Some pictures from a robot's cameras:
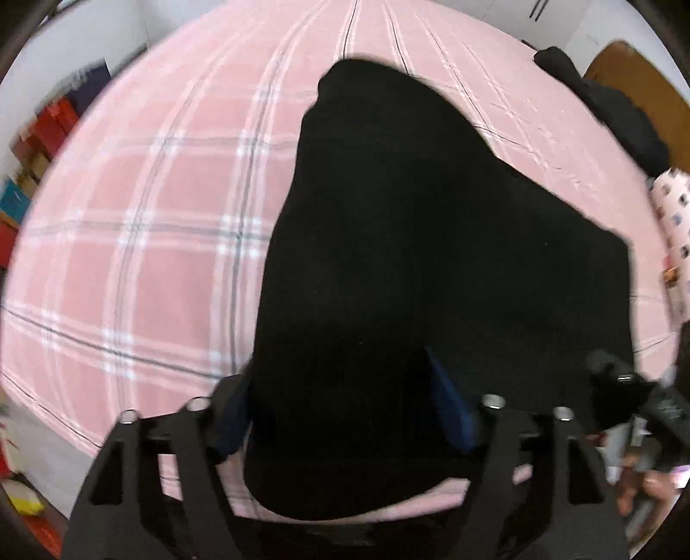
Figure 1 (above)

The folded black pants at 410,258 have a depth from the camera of 135 millimeters.
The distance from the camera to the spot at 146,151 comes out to 157 millimeters.
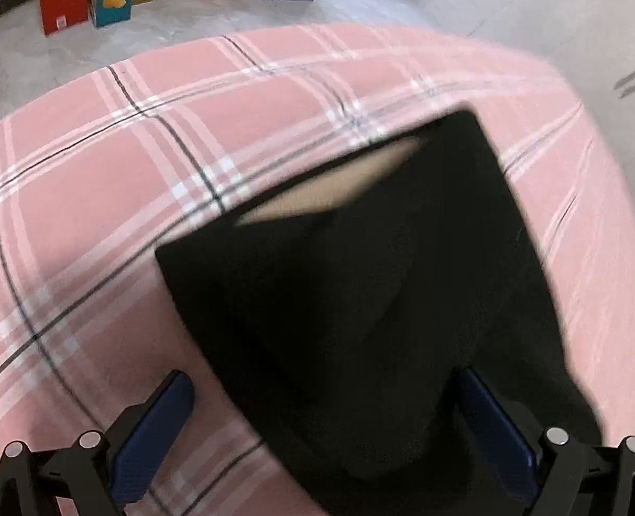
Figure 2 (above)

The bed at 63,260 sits 82 millimeters from the camera.
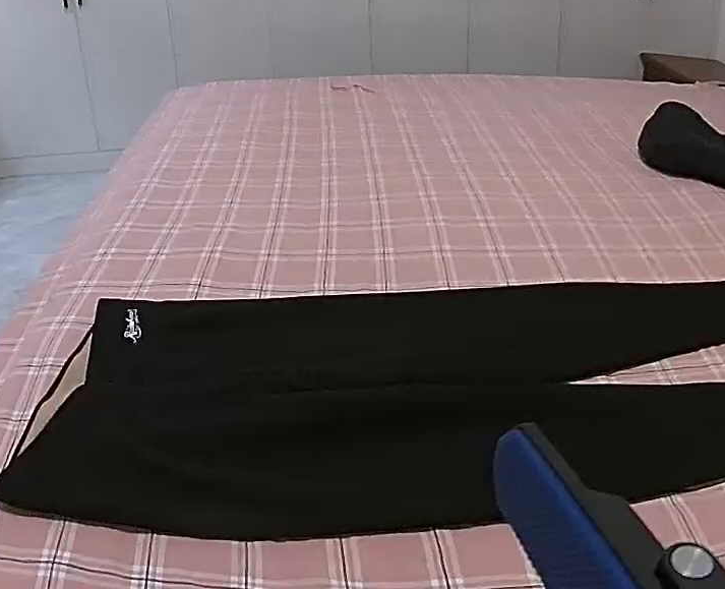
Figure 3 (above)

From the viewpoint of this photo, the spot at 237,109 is 1341 millimeters away.
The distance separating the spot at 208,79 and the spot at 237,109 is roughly 874 millimeters.
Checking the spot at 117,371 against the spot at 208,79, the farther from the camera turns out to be the spot at 208,79.
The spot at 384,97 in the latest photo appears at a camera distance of 1395 millimeters.
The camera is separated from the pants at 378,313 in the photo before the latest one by 118 millimeters.
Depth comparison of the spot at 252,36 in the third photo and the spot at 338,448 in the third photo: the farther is the spot at 252,36 in the third photo.
